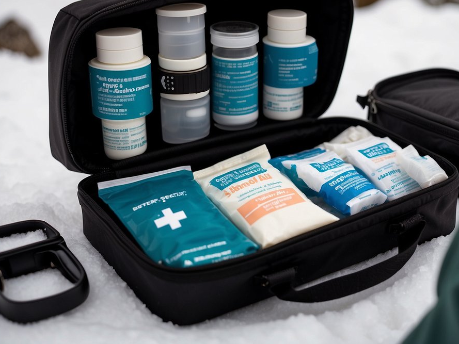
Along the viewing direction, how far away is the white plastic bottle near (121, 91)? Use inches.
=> 28.5 inches
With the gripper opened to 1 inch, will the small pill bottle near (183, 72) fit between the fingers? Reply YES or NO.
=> NO
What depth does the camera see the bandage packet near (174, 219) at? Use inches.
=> 26.9 inches
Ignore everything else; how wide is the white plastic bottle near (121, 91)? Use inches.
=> 2.0 inches
